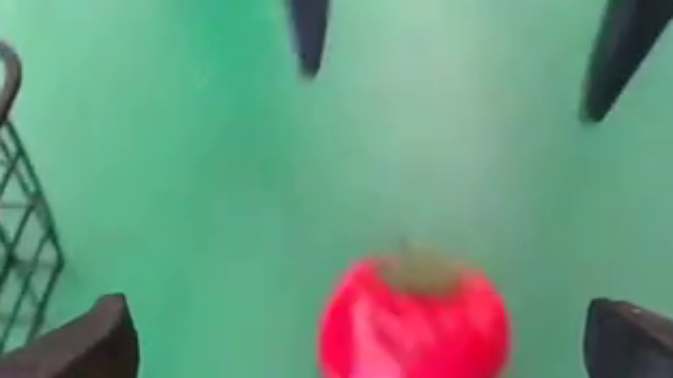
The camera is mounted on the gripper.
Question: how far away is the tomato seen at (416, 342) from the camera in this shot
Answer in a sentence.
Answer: That's 22.4 centimetres.

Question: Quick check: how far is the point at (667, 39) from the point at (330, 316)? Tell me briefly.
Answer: About 25.6 centimetres apart.

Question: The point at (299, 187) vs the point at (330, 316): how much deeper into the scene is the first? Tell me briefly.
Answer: By about 8.7 centimetres.

